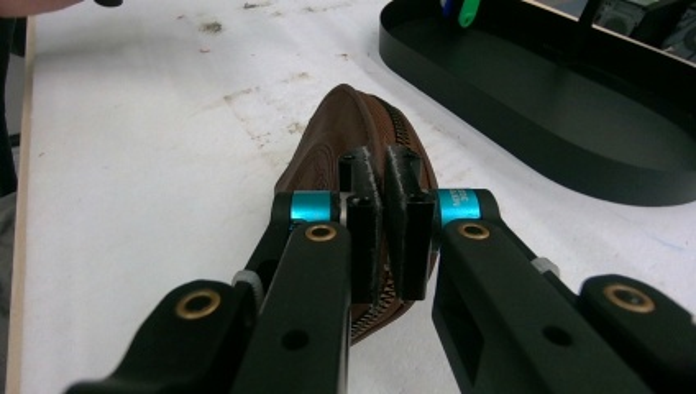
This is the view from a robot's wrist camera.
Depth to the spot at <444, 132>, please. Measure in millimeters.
The camera is 258 millimeters from the spot at <444, 132>.
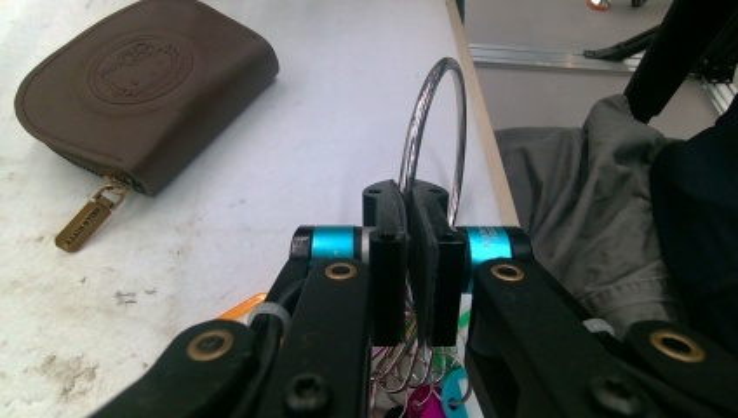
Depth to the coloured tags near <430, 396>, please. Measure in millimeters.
The camera is 119 millimeters from the coloured tags near <430, 396>.
